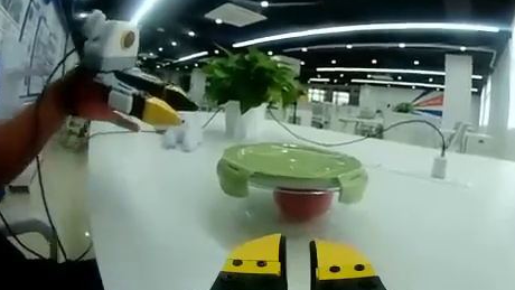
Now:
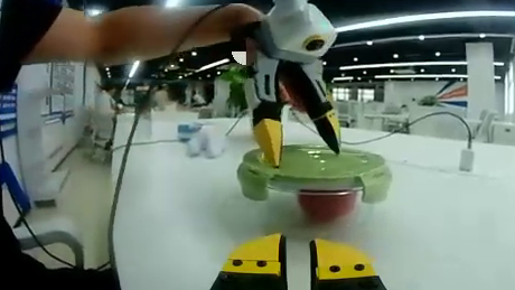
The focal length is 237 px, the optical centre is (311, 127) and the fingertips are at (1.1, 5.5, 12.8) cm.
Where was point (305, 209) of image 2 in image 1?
[281, 207]
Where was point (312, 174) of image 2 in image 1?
[291, 172]
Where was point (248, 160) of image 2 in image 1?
[229, 156]
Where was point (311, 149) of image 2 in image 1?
[287, 148]
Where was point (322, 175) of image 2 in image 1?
[301, 174]
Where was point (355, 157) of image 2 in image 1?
[332, 158]
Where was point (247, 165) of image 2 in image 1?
[228, 160]
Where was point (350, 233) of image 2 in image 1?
[326, 232]
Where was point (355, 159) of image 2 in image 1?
[332, 160]
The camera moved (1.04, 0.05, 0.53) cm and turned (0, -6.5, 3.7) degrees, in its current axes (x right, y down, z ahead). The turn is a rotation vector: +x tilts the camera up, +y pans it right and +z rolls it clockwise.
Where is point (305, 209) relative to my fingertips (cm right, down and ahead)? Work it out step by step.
In image 1: (281, 207)
Lens distortion: small
Without the rotation = (281, 207) rotated by (0, 6.5, -3.7) degrees = (313, 207)
Parallax in x = 313 - 305 = 8 px, too small to triangulate
Estimated depth: about 27.1 cm
Right of the camera: about -0.7 cm
Down from the camera: about 9.9 cm
Offset = (right, down, depth) - fingertips = (-0.7, 9.9, 27.1) - (1.1, 5.5, 12.8) = (-1.8, 4.4, 14.3) cm
Between the fingers? no
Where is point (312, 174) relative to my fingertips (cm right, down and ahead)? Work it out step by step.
In image 1: (291, 172)
Lens distortion: too large to triangulate
Estimated depth: about 21.7 cm
Right of the camera = (x - centre x) * depth / focal length = (312 - 311) * 21.7 / 237 = 0.1 cm
Down from the camera = (y - centre y) * depth / focal length = (174 - 127) * 21.7 / 237 = 4.3 cm
Offset = (right, down, depth) - fingertips = (0.1, 4.3, 21.7) - (1.1, 5.5, 12.8) = (-1.0, -1.2, 8.9) cm
Between the fingers? no
